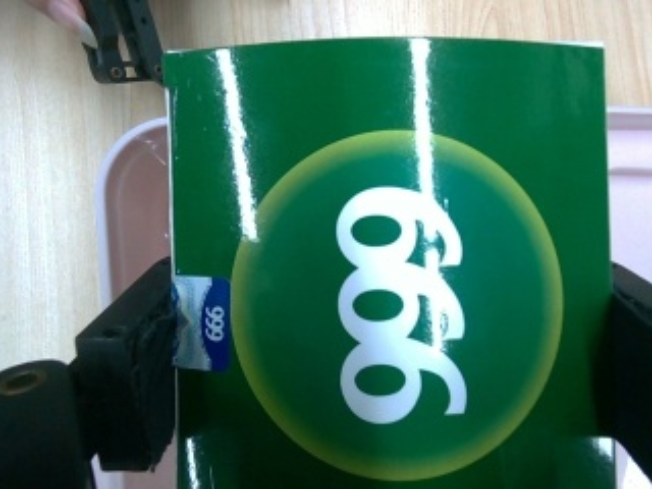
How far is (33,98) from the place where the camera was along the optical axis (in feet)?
0.902

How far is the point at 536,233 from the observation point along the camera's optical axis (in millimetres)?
75

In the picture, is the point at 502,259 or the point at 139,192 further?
the point at 139,192

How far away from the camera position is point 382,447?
77 mm

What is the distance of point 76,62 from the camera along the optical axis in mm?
279

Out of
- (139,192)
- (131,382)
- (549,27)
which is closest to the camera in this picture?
(131,382)

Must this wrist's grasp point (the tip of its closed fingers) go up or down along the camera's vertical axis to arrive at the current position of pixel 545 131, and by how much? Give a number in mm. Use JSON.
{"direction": "up", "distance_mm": 26}

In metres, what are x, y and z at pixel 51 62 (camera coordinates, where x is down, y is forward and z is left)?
(-0.113, 0.278, 0.169)

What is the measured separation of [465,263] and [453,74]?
32mm

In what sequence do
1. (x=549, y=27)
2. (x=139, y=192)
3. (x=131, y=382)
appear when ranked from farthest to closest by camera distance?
(x=549, y=27), (x=139, y=192), (x=131, y=382)

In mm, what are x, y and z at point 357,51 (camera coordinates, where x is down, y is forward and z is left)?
(-33, 74, -5)

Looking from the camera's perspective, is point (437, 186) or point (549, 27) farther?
point (549, 27)

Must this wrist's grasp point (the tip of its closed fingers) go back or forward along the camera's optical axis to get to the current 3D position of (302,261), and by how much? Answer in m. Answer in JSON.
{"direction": "back", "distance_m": 0.036}

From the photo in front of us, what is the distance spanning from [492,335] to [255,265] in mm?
43

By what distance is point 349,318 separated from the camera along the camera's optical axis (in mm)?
76

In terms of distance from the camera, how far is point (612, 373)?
7.6 centimetres

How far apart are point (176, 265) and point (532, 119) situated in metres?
0.067

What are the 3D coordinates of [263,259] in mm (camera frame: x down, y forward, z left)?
(3, 77, 11)

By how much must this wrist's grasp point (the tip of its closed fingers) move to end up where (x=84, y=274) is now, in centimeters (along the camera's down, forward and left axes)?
(1.1, 15.5, 15.6)

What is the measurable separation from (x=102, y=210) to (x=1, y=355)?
17.4 centimetres

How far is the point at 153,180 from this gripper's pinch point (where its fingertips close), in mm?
102

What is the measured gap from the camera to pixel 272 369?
3.07 inches

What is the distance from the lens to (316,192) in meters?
0.076

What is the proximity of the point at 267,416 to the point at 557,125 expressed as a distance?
7.2 centimetres

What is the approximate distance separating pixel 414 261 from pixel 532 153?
2.8cm

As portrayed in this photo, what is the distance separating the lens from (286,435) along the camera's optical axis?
0.258ft
